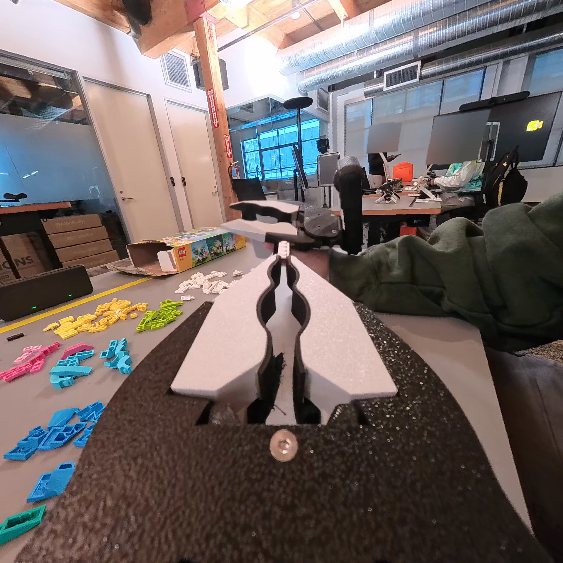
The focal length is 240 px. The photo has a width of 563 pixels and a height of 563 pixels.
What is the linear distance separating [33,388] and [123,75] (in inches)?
190.98

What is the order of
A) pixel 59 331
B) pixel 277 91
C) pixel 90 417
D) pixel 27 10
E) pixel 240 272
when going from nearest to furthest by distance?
pixel 90 417 < pixel 59 331 < pixel 240 272 < pixel 27 10 < pixel 277 91

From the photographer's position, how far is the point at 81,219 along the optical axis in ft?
10.631

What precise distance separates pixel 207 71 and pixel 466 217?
368.7 cm

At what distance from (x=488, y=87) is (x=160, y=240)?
7.177 metres

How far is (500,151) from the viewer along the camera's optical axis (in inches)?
166.11

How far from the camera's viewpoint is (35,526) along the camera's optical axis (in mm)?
131

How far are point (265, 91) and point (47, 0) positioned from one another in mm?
2879

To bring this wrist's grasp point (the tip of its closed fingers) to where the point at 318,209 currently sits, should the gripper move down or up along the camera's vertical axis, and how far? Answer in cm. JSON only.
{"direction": "up", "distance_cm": 9.1}

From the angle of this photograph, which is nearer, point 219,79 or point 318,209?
point 318,209

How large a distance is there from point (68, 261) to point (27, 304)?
146.03 inches

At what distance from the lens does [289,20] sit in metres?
3.992

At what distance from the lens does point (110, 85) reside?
3.265 meters

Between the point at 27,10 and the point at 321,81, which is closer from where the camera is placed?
the point at 27,10

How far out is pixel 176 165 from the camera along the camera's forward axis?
13.839ft

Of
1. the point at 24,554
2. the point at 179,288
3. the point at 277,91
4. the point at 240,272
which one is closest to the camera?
the point at 24,554

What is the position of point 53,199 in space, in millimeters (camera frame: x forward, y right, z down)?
(2961, -2862, -1027)

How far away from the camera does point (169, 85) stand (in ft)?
12.979

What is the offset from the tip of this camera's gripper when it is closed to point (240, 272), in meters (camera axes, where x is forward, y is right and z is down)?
(0.349, -0.086, -0.004)

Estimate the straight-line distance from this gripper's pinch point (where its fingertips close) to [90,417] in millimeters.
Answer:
204

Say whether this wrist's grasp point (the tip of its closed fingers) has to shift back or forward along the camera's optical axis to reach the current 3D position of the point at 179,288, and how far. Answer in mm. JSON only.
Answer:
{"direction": "forward", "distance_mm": 293}

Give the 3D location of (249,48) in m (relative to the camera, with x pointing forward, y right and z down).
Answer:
(4.089, -0.556, -4.038)

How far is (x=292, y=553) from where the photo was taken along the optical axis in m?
0.037

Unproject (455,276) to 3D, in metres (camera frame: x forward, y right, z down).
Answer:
(0.268, 0.198, -0.005)

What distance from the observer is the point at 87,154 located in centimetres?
320.8

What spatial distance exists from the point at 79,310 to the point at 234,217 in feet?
11.602
